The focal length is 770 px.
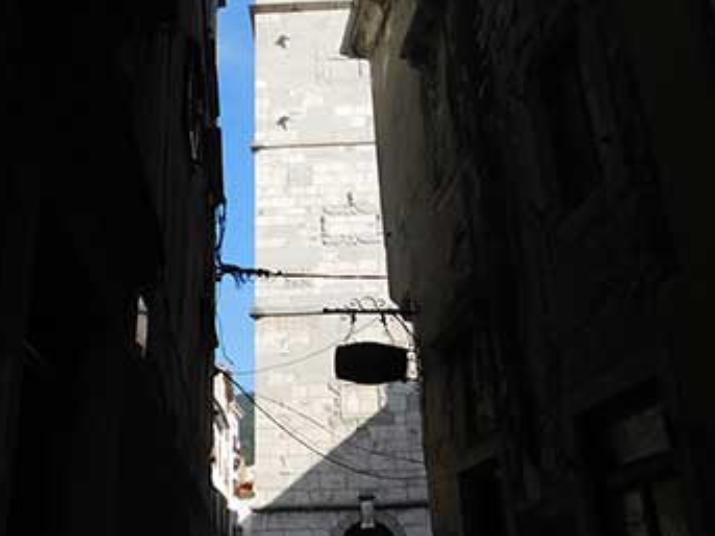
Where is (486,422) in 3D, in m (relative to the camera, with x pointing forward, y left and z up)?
(7.64, -1.26, -1.51)

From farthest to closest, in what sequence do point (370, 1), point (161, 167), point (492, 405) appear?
1. point (370, 1)
2. point (492, 405)
3. point (161, 167)

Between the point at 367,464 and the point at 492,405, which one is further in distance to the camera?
the point at 367,464

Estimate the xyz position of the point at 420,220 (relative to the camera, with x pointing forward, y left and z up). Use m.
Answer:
(9.74, -0.78, 0.60)

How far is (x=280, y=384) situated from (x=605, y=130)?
13.8 meters

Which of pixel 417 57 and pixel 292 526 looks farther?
pixel 292 526

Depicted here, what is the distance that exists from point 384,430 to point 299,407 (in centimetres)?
207

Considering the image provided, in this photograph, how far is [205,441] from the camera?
11602 millimetres

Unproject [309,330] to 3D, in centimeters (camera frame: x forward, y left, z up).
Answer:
(1853, 116, -151)

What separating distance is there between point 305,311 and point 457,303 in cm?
1066

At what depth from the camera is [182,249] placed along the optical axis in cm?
719

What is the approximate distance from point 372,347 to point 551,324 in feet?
9.68

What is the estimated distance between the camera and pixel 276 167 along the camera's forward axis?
1998 centimetres

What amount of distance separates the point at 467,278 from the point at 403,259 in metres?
2.94

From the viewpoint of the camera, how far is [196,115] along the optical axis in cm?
832

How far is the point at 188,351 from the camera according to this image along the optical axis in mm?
8483

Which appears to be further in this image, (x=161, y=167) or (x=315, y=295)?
(x=315, y=295)

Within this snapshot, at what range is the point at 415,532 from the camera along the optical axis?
17702 millimetres

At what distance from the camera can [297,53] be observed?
21.7m

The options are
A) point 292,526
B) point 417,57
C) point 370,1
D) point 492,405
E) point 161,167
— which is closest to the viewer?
point 161,167

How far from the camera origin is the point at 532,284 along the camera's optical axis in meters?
6.39

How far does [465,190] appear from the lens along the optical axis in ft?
25.8

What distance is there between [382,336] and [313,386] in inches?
82.4
